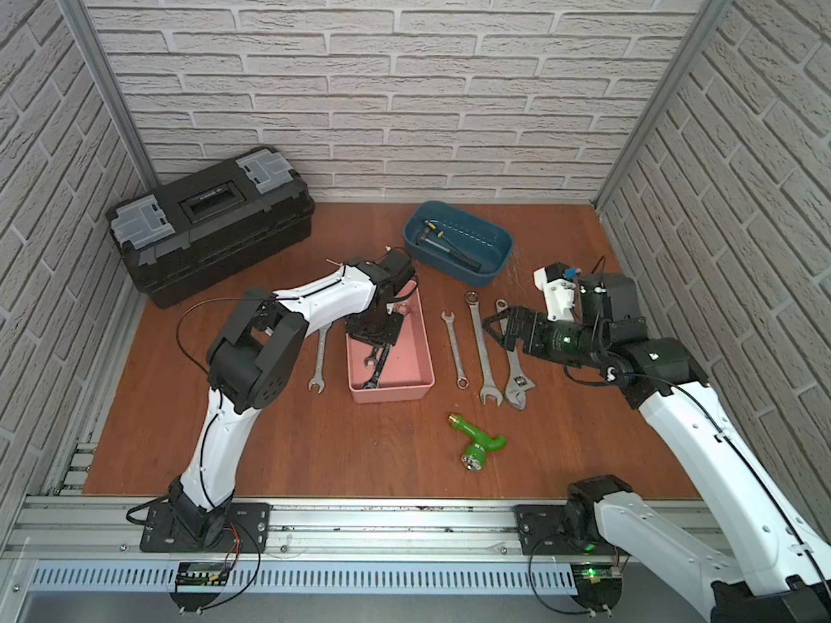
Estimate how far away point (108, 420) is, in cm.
87.0
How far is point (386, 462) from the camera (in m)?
0.82
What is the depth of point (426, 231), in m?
1.15
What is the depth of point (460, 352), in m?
0.96
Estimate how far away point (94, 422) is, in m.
0.89
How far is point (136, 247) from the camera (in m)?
0.90
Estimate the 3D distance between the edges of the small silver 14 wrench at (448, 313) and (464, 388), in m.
0.16
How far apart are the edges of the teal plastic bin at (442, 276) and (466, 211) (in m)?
0.19
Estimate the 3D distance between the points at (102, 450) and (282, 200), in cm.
58.4
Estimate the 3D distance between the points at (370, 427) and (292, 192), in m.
0.51
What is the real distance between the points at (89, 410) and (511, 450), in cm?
82.5
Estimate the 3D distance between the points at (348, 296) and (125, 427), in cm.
53.9
